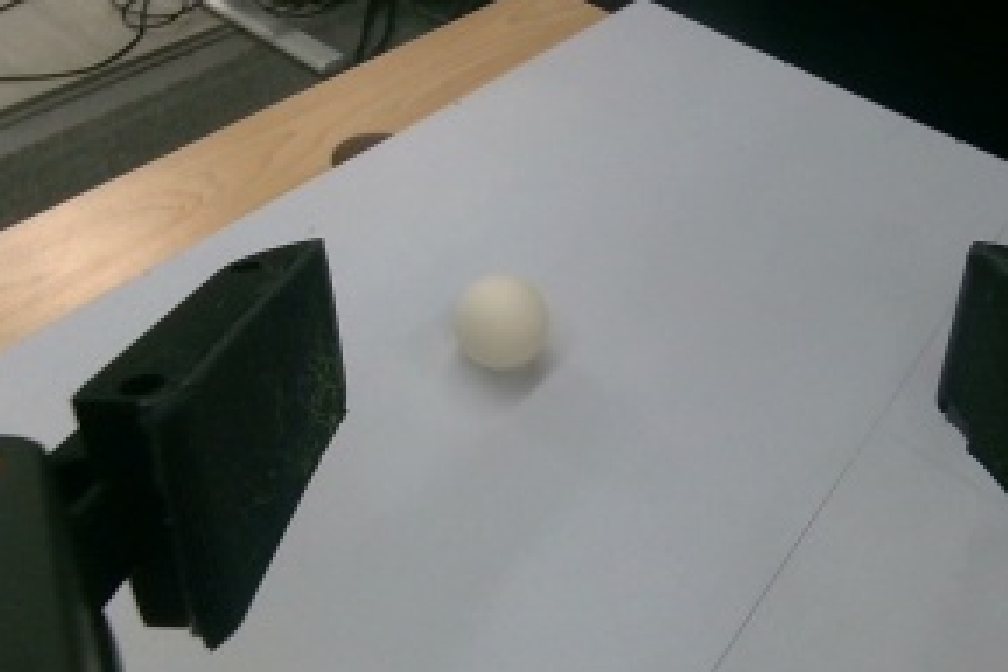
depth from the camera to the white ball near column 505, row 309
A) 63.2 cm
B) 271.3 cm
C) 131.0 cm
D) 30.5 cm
D)

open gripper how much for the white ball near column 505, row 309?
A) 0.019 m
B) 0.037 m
B)

